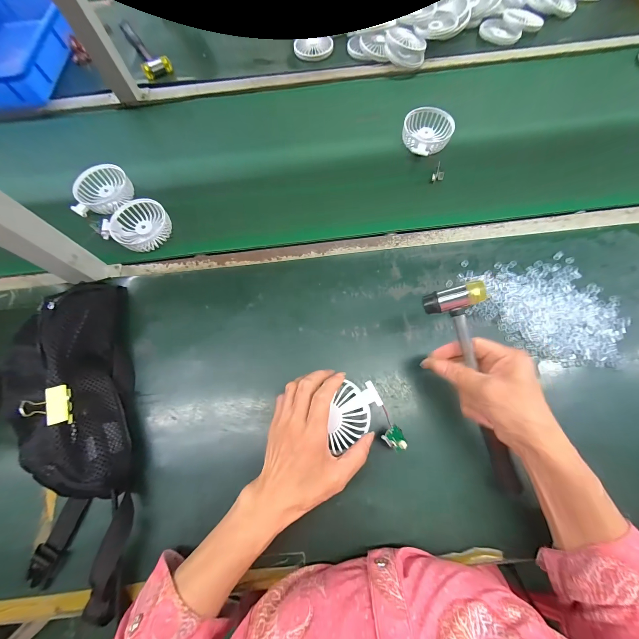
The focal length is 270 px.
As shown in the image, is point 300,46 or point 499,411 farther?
point 300,46

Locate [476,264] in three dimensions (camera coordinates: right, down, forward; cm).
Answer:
(24.1, -8.4, 41.2)

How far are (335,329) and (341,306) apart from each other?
3.6 cm

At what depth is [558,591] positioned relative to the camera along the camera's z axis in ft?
0.869

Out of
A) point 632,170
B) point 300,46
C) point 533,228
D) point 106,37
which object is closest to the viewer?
point 533,228

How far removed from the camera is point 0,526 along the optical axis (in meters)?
0.340

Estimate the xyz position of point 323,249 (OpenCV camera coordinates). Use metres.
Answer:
(0.006, -0.114, 0.434)

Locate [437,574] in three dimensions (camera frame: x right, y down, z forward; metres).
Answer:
(0.111, 0.239, 0.252)

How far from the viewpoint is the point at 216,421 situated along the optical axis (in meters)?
0.356

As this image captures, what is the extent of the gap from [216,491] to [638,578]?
0.401 meters

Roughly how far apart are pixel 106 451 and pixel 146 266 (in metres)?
0.268

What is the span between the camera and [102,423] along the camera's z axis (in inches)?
12.60

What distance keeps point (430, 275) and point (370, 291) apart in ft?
0.318

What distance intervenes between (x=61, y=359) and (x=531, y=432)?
49.8cm

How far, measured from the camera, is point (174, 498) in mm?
333

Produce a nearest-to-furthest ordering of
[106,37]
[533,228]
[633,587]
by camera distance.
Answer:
[633,587] < [533,228] < [106,37]

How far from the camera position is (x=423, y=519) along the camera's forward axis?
313 mm

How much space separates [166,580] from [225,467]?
0.352 ft

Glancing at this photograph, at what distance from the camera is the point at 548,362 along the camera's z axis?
36.7cm

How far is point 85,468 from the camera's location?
0.288m

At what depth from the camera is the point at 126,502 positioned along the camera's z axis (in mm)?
311

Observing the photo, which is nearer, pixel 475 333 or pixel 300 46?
pixel 475 333
